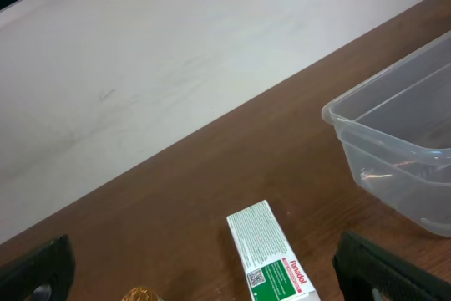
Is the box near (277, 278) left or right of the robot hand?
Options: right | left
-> right
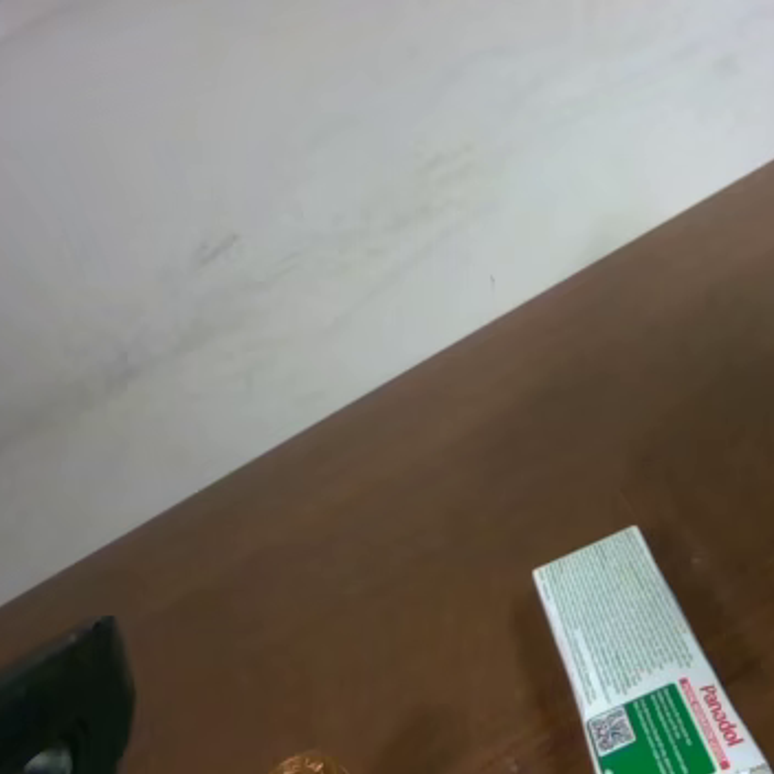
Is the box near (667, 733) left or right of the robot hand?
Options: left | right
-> right
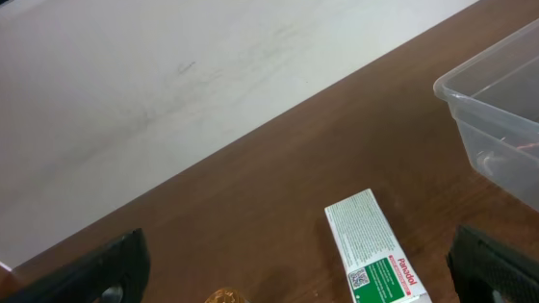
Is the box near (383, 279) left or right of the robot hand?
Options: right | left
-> right
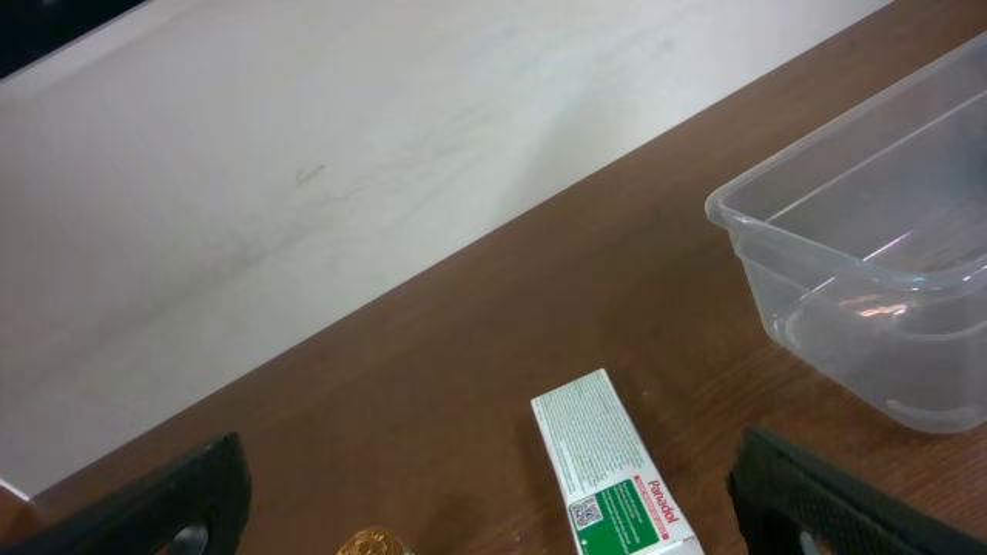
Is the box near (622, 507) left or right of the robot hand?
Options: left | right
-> right
